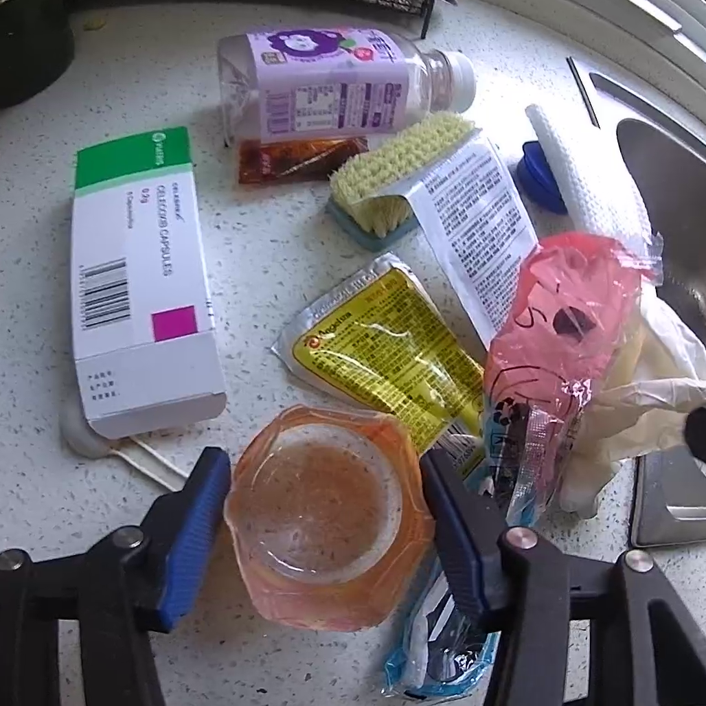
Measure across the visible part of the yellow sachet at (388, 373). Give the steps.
True size ≈ 7.3 cm
Opposite edges: (329, 292), (436, 439)
Apparent size = sqrt((436 - 329)^2 + (439 - 292)^2) = 182 px
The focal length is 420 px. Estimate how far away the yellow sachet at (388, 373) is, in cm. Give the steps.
Depth = focal length * true size / apparent size = 420 * 7.3 / 182 = 16.8 cm
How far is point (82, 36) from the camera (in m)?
0.233
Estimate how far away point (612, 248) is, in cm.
9.6
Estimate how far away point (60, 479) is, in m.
0.140
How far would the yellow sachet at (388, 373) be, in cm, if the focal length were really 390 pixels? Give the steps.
Depth = focal length * true size / apparent size = 390 * 7.3 / 182 = 15.6 cm
